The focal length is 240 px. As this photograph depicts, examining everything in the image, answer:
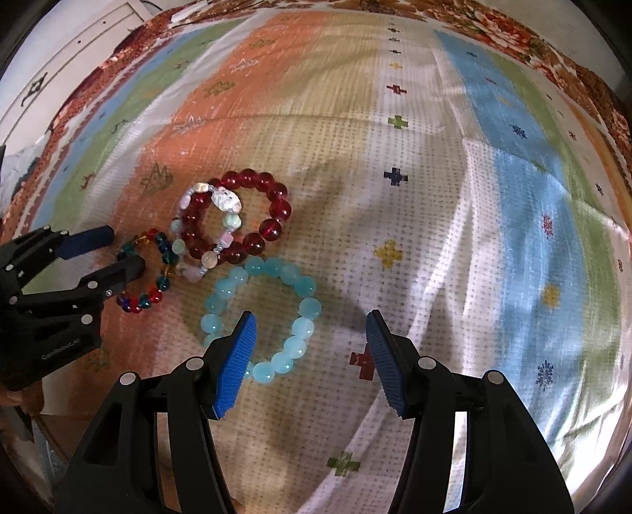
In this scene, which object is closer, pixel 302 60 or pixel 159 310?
pixel 159 310

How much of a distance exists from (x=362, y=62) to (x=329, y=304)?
0.864 feet

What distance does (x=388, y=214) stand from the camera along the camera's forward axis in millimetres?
140

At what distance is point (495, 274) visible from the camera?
123mm

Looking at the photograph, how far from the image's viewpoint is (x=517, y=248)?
126 mm

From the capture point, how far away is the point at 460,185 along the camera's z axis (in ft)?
0.463

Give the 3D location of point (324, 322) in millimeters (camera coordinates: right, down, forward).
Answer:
(5, 33, 124)

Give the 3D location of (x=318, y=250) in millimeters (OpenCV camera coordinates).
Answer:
(2, -5, 136)

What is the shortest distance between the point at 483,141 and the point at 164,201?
0.269 metres

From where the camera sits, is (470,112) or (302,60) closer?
(470,112)

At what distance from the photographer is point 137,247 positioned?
0.149 metres

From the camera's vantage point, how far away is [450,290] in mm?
122

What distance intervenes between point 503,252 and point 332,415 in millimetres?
145

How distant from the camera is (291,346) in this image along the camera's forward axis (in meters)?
0.120

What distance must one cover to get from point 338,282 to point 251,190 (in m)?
0.083

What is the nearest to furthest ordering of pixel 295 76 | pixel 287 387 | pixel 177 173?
1. pixel 287 387
2. pixel 177 173
3. pixel 295 76

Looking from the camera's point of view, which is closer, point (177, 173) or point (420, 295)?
point (420, 295)

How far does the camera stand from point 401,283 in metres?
0.126

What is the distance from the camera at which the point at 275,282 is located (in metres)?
0.134

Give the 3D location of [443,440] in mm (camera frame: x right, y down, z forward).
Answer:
(33, 46, 42)

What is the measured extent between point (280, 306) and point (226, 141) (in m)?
0.141

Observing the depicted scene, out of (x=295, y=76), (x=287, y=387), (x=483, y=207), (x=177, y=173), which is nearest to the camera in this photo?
(x=287, y=387)

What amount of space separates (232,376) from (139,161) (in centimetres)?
22.1
